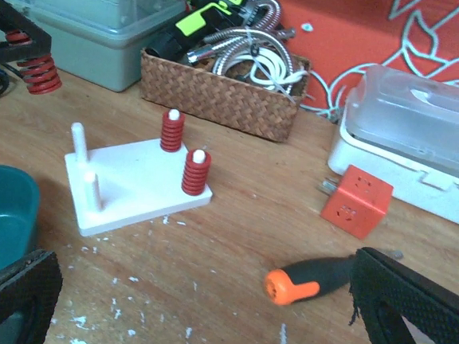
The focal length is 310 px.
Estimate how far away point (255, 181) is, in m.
0.439
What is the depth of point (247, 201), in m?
0.410
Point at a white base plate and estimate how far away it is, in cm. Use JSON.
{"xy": [139, 176], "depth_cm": 39.3}
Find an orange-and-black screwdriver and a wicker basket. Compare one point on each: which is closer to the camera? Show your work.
Orange-and-black screwdriver: at (308, 279), depth ≈ 29.9 cm
Wicker basket: at (256, 111), depth ≈ 46.9 cm
Comparison: 29.9 < 46.9
Closer: orange-and-black screwdriver
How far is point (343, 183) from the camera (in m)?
0.377
